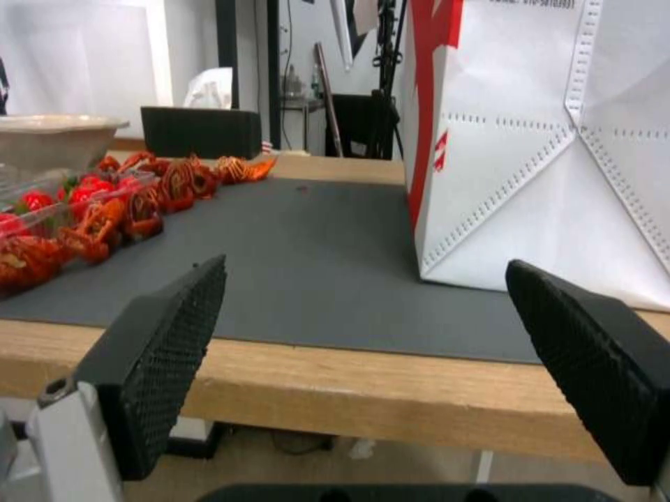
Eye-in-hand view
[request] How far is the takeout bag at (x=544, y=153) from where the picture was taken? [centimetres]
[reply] 23.0 cm
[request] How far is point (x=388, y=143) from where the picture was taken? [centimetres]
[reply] 232.1 cm
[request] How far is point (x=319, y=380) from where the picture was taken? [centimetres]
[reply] 17.5 cm
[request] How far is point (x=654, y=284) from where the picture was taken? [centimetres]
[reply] 23.7 cm
